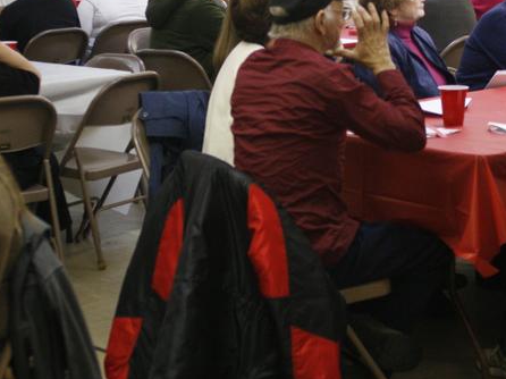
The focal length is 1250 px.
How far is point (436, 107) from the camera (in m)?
3.998
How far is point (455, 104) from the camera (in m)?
3.643
